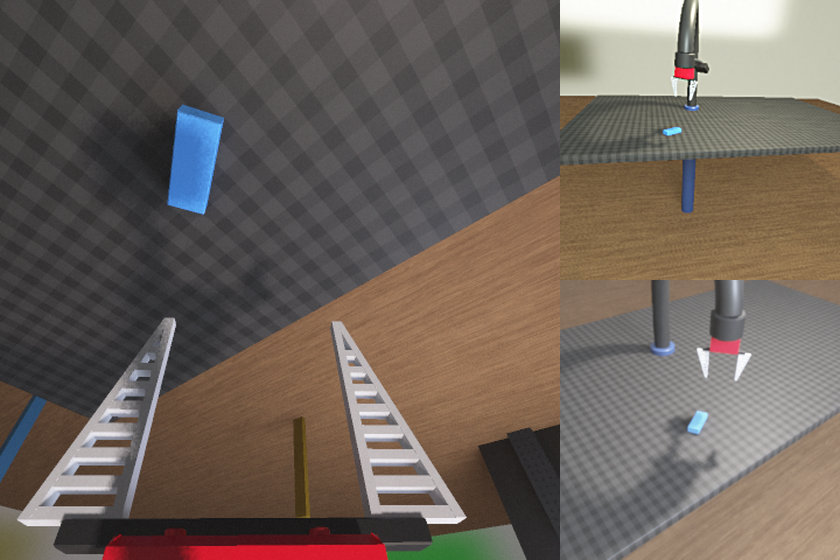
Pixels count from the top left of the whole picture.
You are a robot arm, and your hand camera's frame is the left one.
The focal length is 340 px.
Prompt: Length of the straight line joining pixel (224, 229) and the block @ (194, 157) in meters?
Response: 0.073 m

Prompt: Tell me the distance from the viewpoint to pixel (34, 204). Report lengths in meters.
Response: 0.284 m

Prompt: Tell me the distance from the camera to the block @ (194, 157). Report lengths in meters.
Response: 0.242 m

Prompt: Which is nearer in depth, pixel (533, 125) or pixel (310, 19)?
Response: pixel (310, 19)

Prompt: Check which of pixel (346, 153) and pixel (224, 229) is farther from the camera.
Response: pixel (224, 229)

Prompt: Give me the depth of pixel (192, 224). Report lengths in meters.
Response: 0.297 m

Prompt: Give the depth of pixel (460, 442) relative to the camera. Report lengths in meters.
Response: 2.245 m

